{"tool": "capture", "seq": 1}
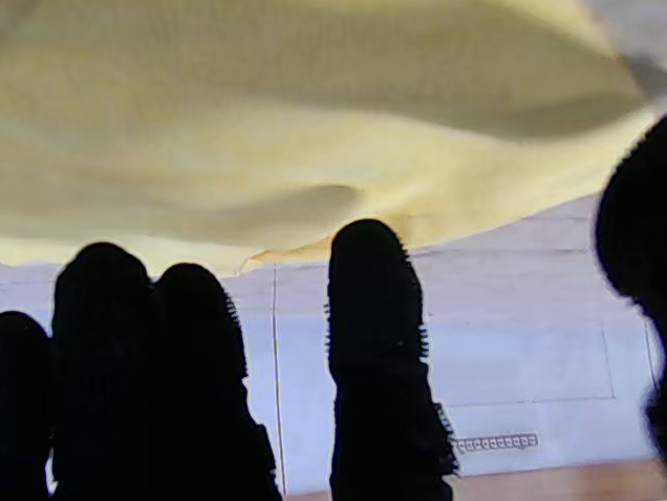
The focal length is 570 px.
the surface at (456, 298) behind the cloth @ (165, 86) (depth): 0.227 meters.
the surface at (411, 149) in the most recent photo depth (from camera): 0.115 meters.
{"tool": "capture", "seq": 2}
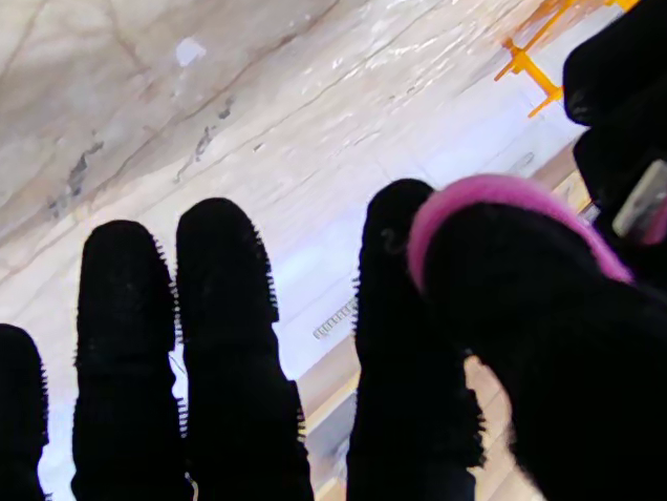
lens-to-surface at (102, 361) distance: 0.099 meters.
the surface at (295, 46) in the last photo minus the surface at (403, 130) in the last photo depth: -0.271 meters.
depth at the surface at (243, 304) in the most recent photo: 0.103 meters.
